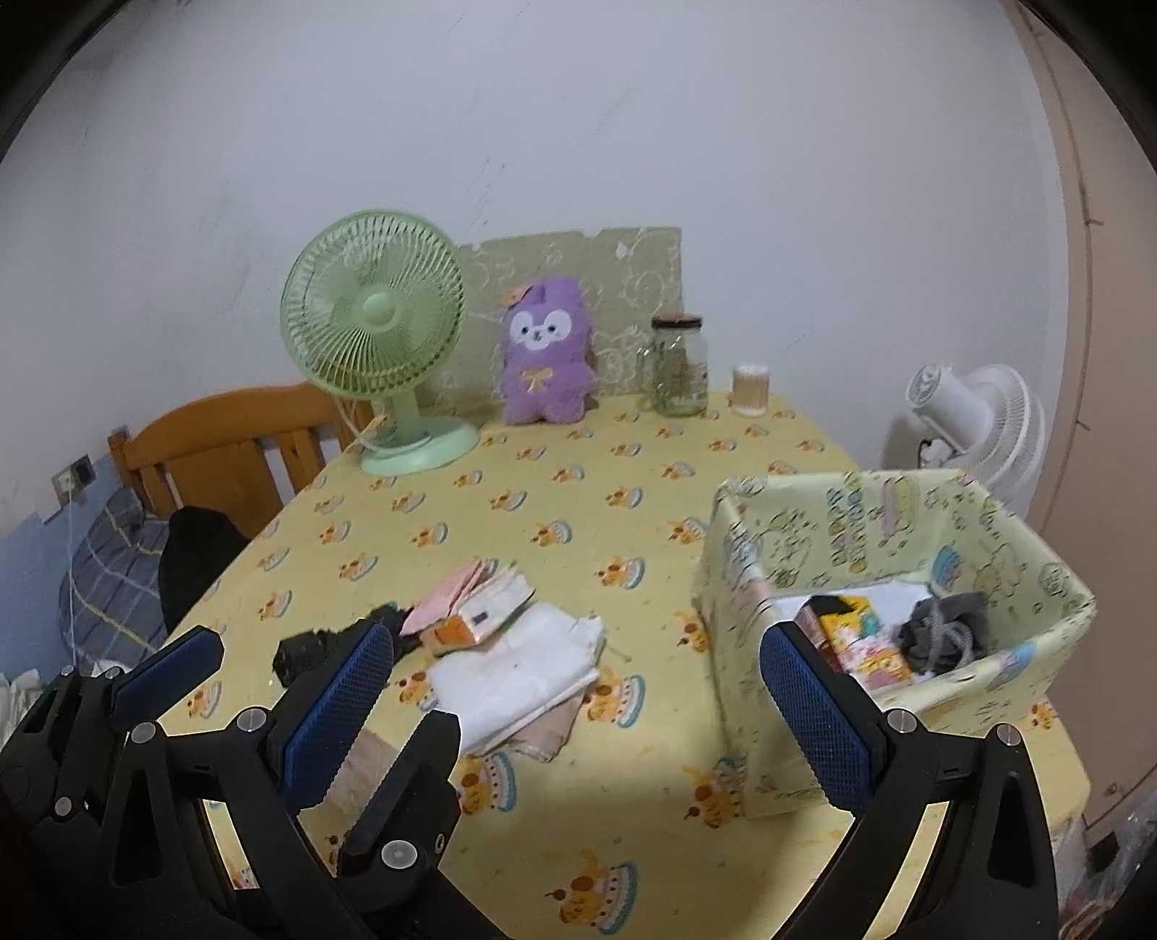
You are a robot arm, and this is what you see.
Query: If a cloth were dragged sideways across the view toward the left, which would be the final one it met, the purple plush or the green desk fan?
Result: The green desk fan
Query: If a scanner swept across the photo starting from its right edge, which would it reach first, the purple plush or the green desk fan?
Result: The purple plush
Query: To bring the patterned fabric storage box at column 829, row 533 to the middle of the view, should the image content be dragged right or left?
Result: Left
